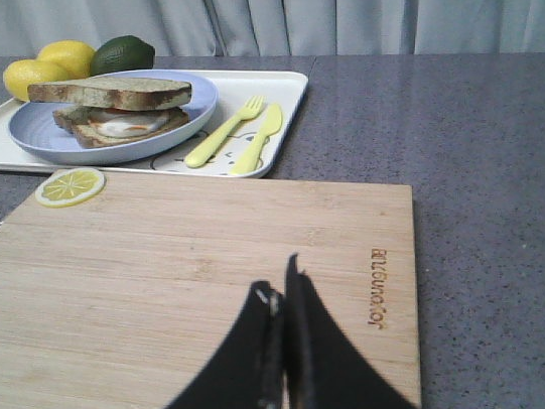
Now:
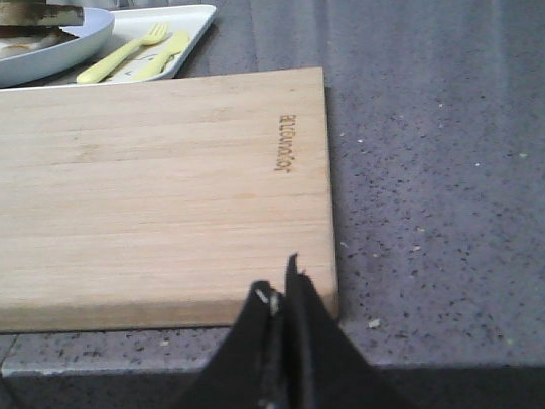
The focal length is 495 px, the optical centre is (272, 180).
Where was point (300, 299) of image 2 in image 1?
on the gripper
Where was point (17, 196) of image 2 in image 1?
[149, 315]
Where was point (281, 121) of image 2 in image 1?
[373, 256]
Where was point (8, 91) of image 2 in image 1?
[128, 172]
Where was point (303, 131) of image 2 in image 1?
[394, 275]
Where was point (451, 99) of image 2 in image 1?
[535, 238]
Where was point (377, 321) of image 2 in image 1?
out of view
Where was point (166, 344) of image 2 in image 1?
out of view
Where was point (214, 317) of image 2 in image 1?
out of view
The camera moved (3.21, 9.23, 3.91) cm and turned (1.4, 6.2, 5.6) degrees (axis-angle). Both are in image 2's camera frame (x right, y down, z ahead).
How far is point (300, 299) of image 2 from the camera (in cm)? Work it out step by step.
In image 1: it moves with the camera, so can't triangulate
Depth ≈ 9.9 cm
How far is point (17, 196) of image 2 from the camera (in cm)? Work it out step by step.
In image 1: (149, 315)
Lens distortion: small
Without the rotation = (149, 315) rotated by (-1.4, -6.2, -5.6) degrees = (104, 347)
Disparity in y = 347 - 196 = 151 px
Pixels from centre = 347 - 180 = 167 px
Depth = (focal length × move down - pixels from centre × move ahead) / disparity = (495 × 9.23 - 167 × 3.91) / 151 = (4568.85 - 652.97) / 151 = 3915.88 / 151 = 25.9 cm
